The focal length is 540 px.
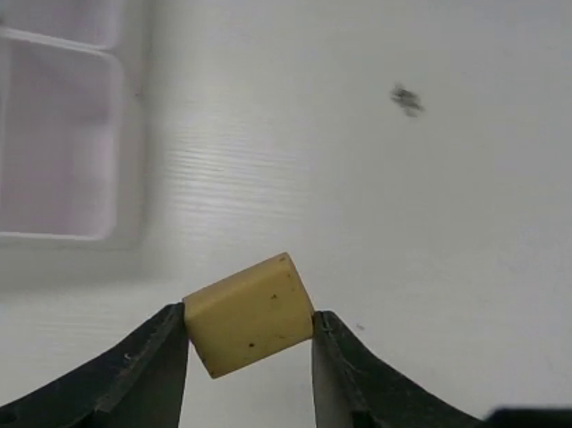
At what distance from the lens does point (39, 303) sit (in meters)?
0.321

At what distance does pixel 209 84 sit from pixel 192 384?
186 millimetres

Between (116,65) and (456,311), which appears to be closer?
(116,65)

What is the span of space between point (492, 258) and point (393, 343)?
0.081m

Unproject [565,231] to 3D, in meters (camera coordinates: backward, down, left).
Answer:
(-0.339, 0.011, -0.174)

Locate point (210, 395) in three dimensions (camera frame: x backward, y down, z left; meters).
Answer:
(-0.316, 0.109, 0.045)

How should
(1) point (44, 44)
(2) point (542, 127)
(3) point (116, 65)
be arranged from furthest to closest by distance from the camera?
(2) point (542, 127) > (3) point (116, 65) > (1) point (44, 44)

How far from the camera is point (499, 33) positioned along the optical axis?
35.8 cm

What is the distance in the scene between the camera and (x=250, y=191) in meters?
0.337

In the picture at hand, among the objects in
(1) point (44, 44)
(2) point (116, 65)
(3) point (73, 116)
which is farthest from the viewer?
(3) point (73, 116)

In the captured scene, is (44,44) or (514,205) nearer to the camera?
(44,44)

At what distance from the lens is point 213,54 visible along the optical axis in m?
0.350

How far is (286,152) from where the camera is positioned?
1.119 feet

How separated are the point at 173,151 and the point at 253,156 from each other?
5.0 centimetres

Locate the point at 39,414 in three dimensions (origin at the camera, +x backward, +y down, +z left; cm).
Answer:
(-7.2, 2.8, 3.4)

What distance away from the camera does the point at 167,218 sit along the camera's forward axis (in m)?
0.332

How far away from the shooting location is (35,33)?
0.277 m

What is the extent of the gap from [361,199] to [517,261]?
103 mm

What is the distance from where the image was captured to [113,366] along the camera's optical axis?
0.097 m

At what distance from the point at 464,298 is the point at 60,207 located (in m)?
0.248

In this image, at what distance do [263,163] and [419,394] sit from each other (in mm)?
262

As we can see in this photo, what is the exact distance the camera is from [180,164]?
33.8 cm
